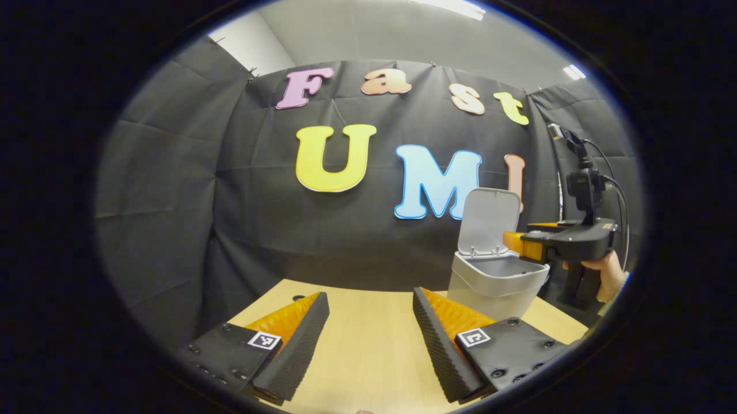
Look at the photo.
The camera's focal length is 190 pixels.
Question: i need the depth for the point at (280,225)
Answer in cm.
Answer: About 75.0cm

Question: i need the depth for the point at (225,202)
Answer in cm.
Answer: About 76.0cm

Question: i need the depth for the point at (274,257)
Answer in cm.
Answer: About 75.8cm

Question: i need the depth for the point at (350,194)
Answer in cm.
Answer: About 73.7cm

